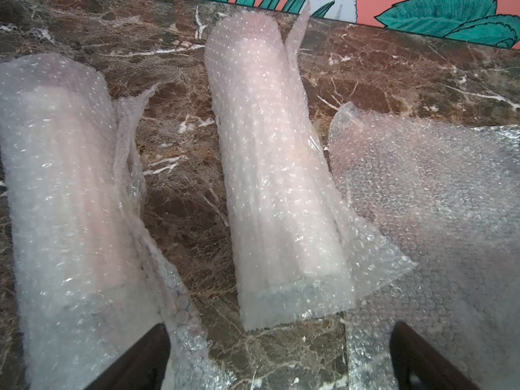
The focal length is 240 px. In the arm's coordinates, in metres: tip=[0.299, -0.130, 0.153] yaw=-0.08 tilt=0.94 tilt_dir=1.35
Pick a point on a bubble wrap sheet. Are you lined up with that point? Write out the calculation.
Bubble wrap sheet: pixel (314, 258)
Where the gripper would land if lowered vertically: (258, 331)
Offset right in the picture ≈ 0.036 m
Offset up in the picture ≈ 0.042 m
Picture right, in the arm's axes = (cos(yaw), sin(yaw)) = (cos(-0.08), sin(-0.08)) = (0.997, -0.080)
Picture up, in the arm's axes = (-sin(yaw), cos(yaw)) = (0.080, 0.997)
Move = offset right × picture right + offset up × picture up = 0.036 × (0.997, -0.080) + 0.042 × (0.080, 0.997) = (0.039, 0.039) m
Goal = tip + move = (0.299, -0.130) + (0.039, 0.039) = (0.338, -0.091) m
Distance to move = √(0.039² + 0.039²) = 0.055 m
Lined up (within 0.02 m)? 0.055 ≥ 0.02, so no
